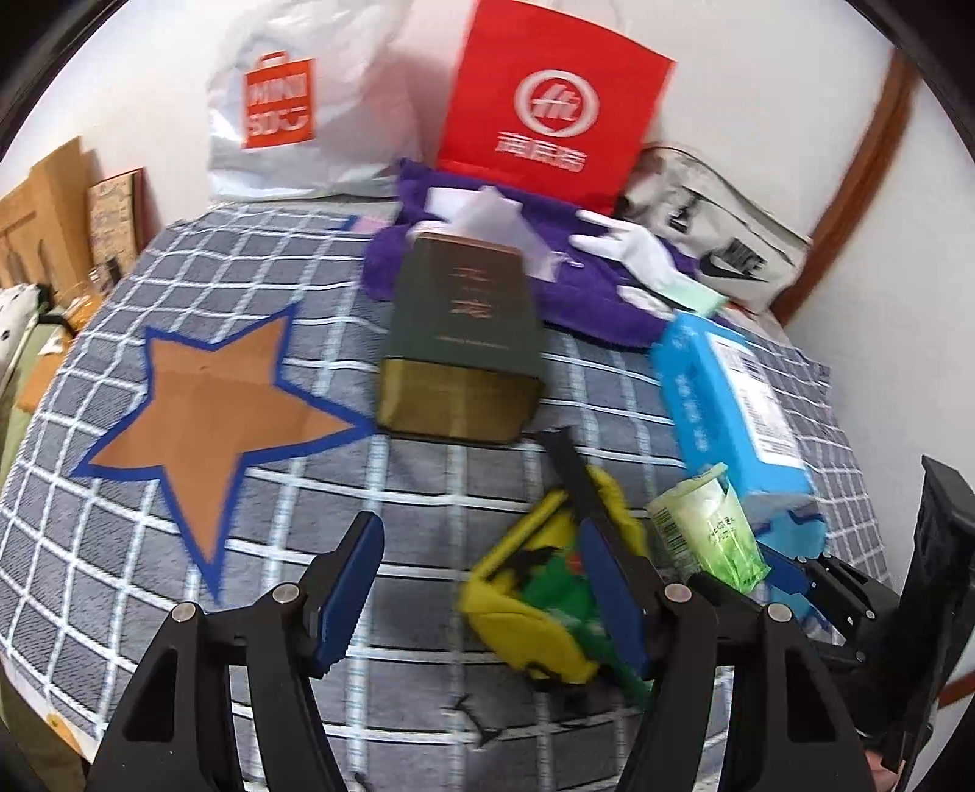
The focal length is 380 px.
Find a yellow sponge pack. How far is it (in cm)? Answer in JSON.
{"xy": [548, 585], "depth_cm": 14.9}
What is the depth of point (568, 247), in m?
0.375
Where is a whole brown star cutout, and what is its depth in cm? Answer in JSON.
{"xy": [208, 426], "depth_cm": 17.1}
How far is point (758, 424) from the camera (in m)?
0.205
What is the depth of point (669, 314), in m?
0.325
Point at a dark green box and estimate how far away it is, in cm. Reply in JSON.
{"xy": [464, 328], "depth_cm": 17.1}
